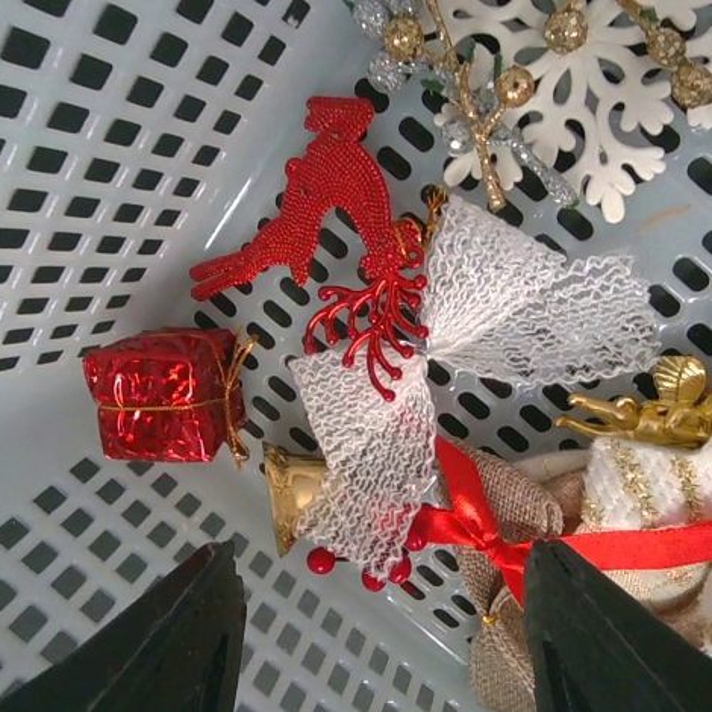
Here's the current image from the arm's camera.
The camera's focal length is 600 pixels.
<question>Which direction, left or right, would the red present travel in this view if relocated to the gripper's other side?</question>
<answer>right</answer>
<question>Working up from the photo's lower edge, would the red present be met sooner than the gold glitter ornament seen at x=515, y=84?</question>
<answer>yes</answer>
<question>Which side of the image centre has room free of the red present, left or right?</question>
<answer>right</answer>
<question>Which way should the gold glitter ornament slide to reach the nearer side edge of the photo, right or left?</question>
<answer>right</answer>
